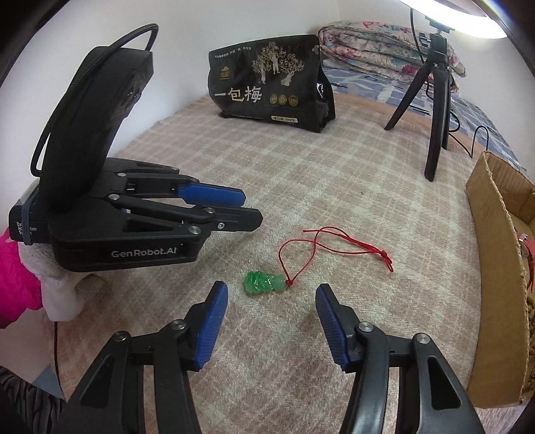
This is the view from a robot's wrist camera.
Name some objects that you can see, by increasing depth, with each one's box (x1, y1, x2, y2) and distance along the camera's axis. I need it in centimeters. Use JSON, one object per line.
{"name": "green jade pendant", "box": [244, 271, 287, 294], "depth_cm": 14.3}
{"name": "black snack bag", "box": [208, 35, 335, 133], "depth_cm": 24.5}

